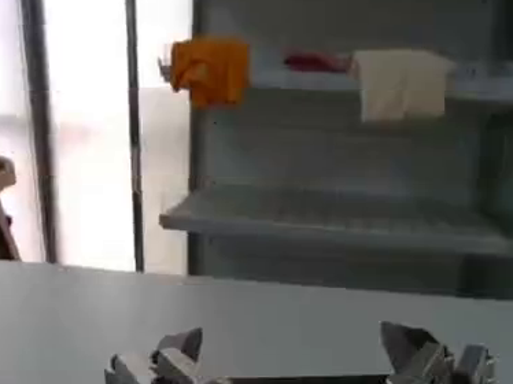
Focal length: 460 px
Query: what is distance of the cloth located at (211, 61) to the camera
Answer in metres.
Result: 1.041
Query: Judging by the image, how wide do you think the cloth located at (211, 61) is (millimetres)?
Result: 183
